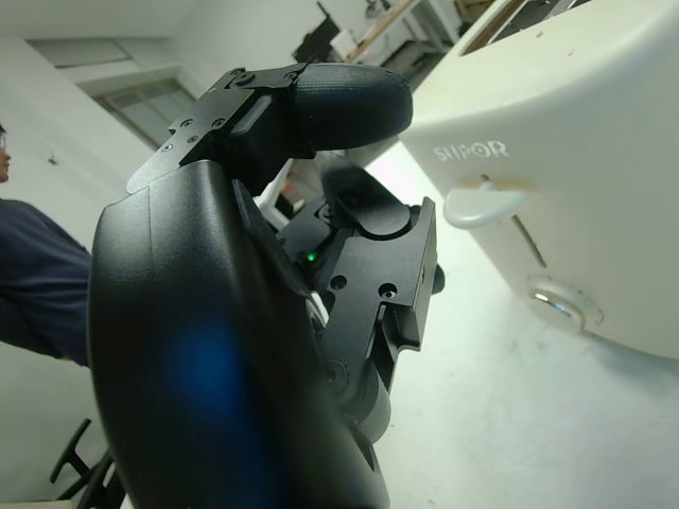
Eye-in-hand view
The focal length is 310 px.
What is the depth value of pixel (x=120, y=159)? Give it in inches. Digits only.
93.1
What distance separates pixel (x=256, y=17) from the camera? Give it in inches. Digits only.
136.3
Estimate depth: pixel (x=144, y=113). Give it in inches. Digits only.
125.4
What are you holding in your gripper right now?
Nothing that can be seen.
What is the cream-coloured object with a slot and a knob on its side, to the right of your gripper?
It is a toaster.
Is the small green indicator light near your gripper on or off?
It is on.
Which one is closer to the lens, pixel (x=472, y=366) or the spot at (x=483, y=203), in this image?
spot at (x=483, y=203)
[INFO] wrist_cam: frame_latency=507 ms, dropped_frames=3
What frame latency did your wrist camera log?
507 ms
